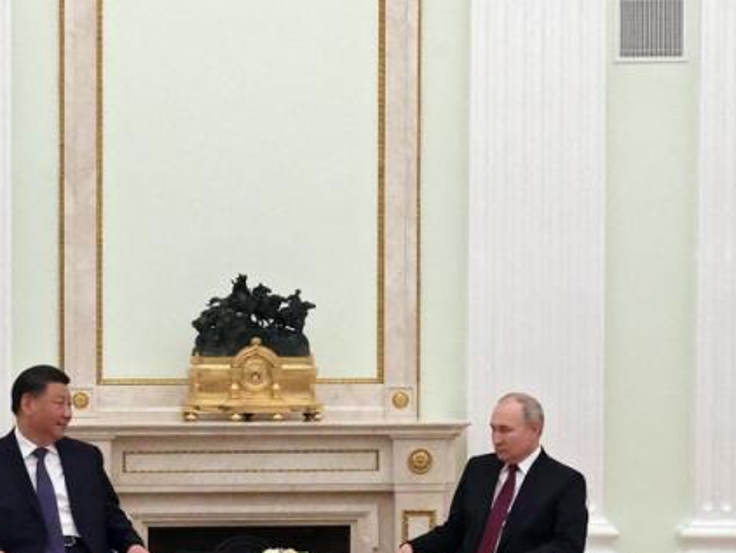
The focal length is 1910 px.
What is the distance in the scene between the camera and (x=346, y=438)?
9.30 m

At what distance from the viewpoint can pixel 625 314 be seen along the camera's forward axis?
980 cm

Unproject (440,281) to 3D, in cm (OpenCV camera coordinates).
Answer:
(37, 3, 979)

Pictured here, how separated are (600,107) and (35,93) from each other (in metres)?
2.84

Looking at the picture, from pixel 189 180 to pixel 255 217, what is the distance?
1.26ft

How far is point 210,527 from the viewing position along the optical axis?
9361mm

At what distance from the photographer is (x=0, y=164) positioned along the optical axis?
30.7ft

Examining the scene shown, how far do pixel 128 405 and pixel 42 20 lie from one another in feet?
6.45

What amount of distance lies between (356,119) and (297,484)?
190 cm

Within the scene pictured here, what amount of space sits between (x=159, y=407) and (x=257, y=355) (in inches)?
23.7

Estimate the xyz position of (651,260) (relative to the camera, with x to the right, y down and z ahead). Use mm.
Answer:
(1439, -78, 9812)

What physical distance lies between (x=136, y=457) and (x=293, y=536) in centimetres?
91

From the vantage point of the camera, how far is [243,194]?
381 inches

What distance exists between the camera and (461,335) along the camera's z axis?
9.78m

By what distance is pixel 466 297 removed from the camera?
9.76 metres

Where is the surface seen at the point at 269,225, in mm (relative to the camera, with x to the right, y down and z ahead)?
(-500, -256, 9713)

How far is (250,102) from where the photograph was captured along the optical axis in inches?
382

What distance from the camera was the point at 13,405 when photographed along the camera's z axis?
8303mm
